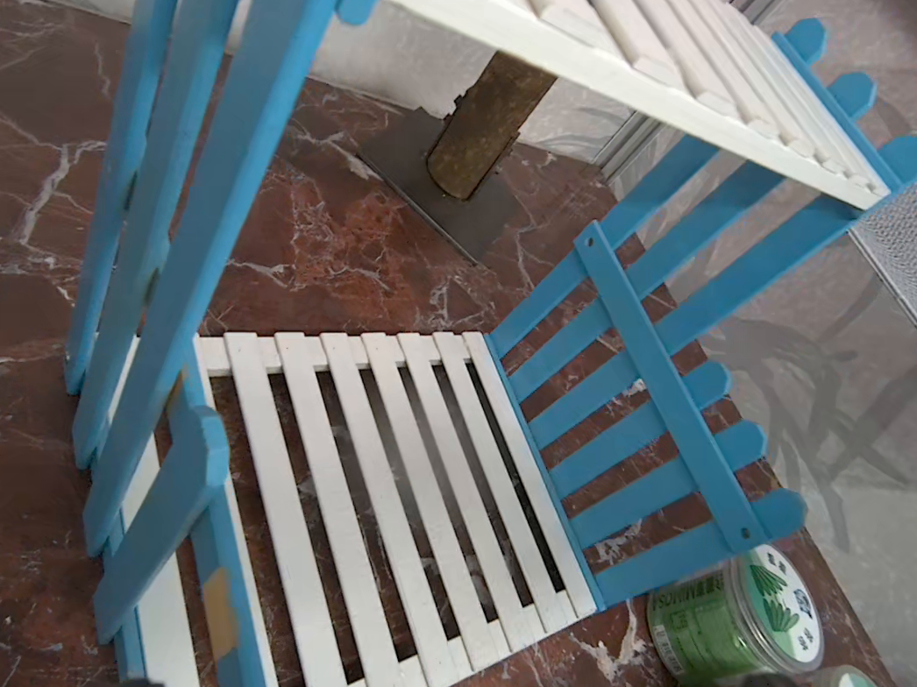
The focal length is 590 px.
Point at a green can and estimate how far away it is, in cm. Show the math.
Pixel: (733, 622)
Endpoints: (664, 661), (811, 597)
Span in the image = sqrt((811 - 664)^2 + (661 - 597)^2) = 160 px
Physical span: about 11.4 cm
Depth = focal length * physical span / span in the image = 590 * 11.4 / 160 = 42.0 cm
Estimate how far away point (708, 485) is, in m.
0.339
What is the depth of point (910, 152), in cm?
27.0
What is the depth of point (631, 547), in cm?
48.1
